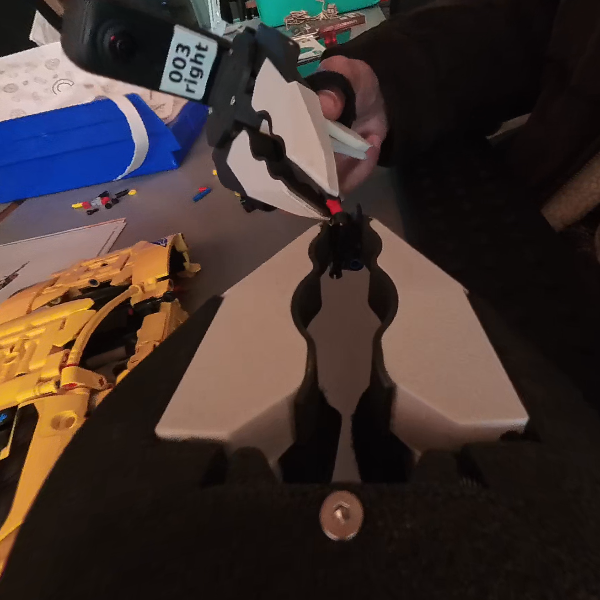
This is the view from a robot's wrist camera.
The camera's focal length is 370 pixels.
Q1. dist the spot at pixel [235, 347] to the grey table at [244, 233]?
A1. 28.1 centimetres

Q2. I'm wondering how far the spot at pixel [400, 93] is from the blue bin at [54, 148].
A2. 43.8 centimetres

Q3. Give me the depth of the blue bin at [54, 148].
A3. 48.5 centimetres

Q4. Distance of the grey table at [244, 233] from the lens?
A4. 35.2 centimetres

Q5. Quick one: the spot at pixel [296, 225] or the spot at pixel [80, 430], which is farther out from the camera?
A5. the spot at pixel [296, 225]

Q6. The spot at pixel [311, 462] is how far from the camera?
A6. 19.5 centimetres

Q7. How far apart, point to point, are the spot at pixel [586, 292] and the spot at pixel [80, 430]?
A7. 22.8 centimetres

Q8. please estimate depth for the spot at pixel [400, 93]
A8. 26.5 centimetres

